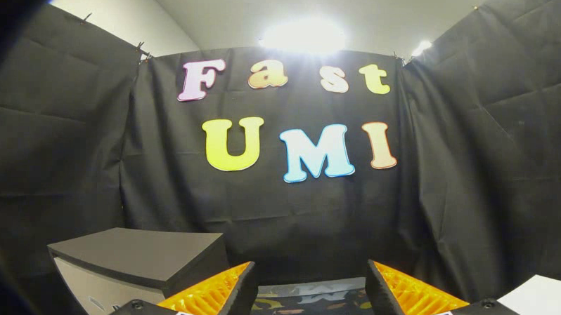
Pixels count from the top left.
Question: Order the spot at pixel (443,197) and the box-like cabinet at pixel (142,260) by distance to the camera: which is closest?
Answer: Closer: the box-like cabinet at pixel (142,260)

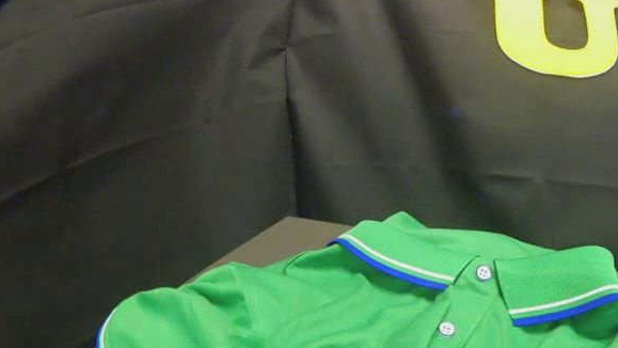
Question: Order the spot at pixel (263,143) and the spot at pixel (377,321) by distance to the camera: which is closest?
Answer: Closer: the spot at pixel (377,321)

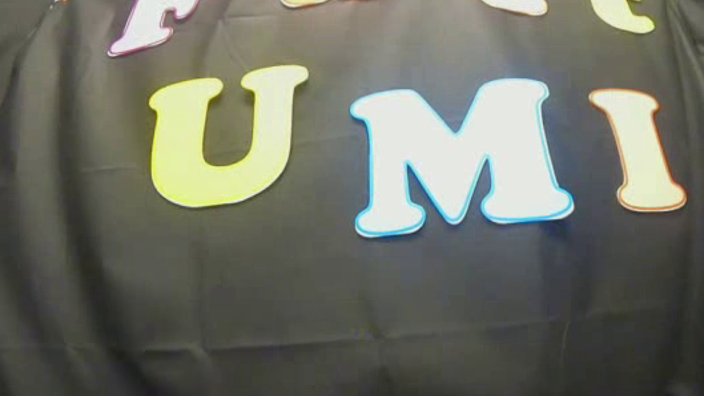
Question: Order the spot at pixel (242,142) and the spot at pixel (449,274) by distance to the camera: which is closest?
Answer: Closer: the spot at pixel (449,274)

